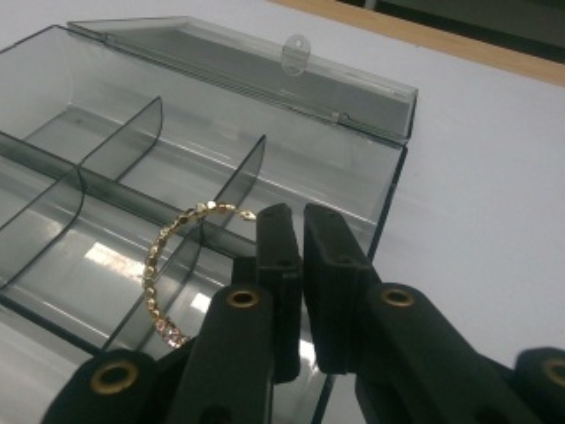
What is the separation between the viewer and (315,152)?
181 mm

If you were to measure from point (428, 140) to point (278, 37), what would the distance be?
147 millimetres

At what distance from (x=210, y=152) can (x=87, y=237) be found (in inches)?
2.98

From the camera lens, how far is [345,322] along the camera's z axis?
2.99 inches

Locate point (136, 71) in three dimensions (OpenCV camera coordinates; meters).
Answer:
(-0.074, -0.072, 0.190)

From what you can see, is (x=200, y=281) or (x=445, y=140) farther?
(x=445, y=140)

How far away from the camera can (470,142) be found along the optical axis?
0.249 m

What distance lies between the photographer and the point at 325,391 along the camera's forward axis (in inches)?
3.04

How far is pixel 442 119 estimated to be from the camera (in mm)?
262

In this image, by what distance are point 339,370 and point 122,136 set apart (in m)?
0.144

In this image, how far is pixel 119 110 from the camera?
0.688 feet

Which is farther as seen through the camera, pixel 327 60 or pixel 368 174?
pixel 327 60

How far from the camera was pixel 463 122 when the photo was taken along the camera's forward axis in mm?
262

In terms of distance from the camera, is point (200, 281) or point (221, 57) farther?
point (221, 57)

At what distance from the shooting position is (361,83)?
271 mm

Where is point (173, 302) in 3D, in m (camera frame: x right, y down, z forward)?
(-0.041, 0.035, 0.144)

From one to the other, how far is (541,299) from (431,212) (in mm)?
59

